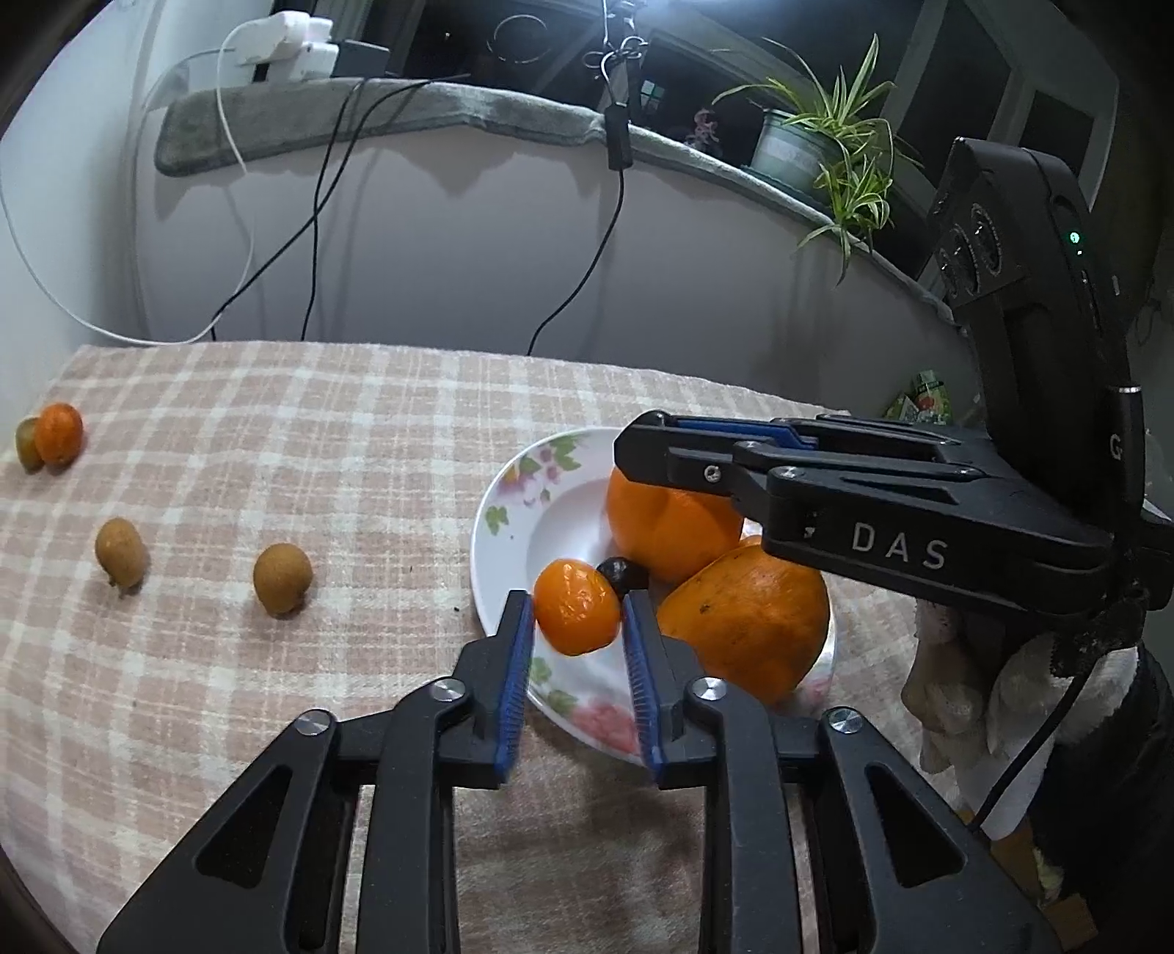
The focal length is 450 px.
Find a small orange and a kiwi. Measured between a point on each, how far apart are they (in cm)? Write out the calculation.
Small orange: pixel (577, 607), depth ~ 11.7 cm
Kiwi: pixel (283, 574), depth ~ 14.4 cm
Offset in the image plane ~ 11.3 cm
Depth offset = 14.4 - 11.7 = 2.7 cm
Straight-line distance = sqrt(offset in the image plane**2 + depth offset**2) = sqrt(11.3**2 + 2.7**2) = 11.6 cm
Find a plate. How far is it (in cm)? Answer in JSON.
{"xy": [540, 511], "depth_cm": 20.5}
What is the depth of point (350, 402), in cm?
24.3
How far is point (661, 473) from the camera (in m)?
0.14
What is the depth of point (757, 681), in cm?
12.6
